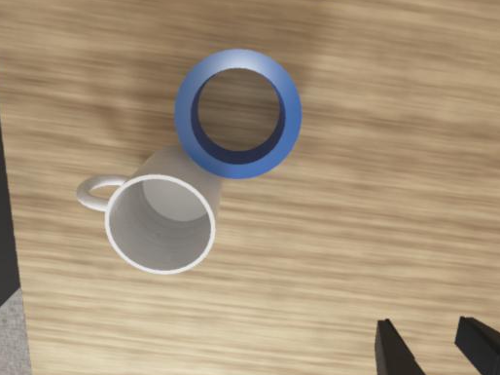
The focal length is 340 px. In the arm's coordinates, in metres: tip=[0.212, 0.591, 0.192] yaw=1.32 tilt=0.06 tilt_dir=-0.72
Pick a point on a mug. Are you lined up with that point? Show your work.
Mug: pixel (160, 211)
Spot straight below the gripper: (299, 148)
Offset right in the image ≈ -0.141 m
Offset up in the image ≈ -0.062 m
Image right, in the arm's axes = (cos(yaw), sin(yaw)) = (cos(1.32), sin(1.32)) = (0.248, 0.969)
Image up, in the arm's axes = (-sin(yaw), cos(yaw)) = (-0.969, 0.248)
Move = offset right × image right + offset up × image up = -0.141 × (0.248, 0.969) + (-0.062) × (-0.969, 0.248) = (0.025, -0.152) m
Target = tip + move = (0.212, 0.591) + (0.025, -0.152) = (0.237, 0.439) m
Length of the move = √(0.025² + (-0.152)²) = 0.154 m
Lined up (within 0.02 m)? 0.154 ≥ 0.02, so no
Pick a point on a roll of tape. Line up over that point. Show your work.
Roll of tape: pixel (222, 156)
Spot straight below the gripper: (299, 148)
Offset right in the image ≈ -0.073 m
Offset up in the image ≈ 0.002 m
Image right, in the arm's axes = (cos(yaw), sin(yaw)) = (cos(1.32), sin(1.32)) = (0.248, 0.969)
Image up, in the arm's axes = (-sin(yaw), cos(yaw)) = (-0.969, 0.248)
Move = offset right × image right + offset up × image up = -0.073 × (0.248, 0.969) + 0.002 × (-0.969, 0.248) = (-0.020, -0.070) m
Target = tip + move = (0.212, 0.591) + (-0.020, -0.070) = (0.192, 0.521) m
Length of the move = √((-0.020)² + (-0.070)²) = 0.073 m
Already lined up (within 0.02 m)? 0.073 ≥ 0.02, so no
